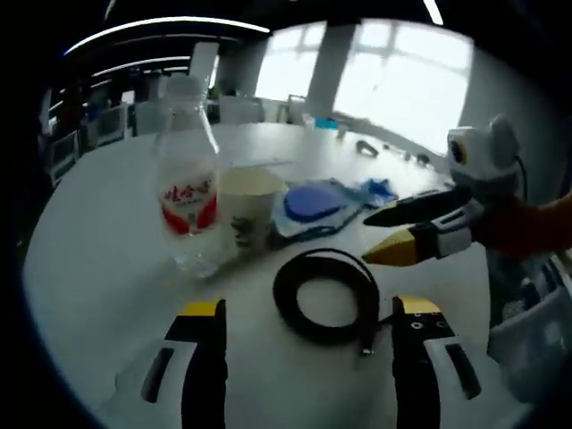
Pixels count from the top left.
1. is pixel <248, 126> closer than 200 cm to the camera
Yes
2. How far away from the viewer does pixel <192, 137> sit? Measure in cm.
Roughly 10.2 cm
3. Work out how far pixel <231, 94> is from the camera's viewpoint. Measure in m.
Roughly 2.586 m
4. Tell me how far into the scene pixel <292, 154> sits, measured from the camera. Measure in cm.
Roughly 56.2 cm
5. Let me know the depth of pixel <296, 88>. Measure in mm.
Roughly 2833 mm
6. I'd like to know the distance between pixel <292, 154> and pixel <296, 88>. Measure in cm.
Roughly 316.0 cm
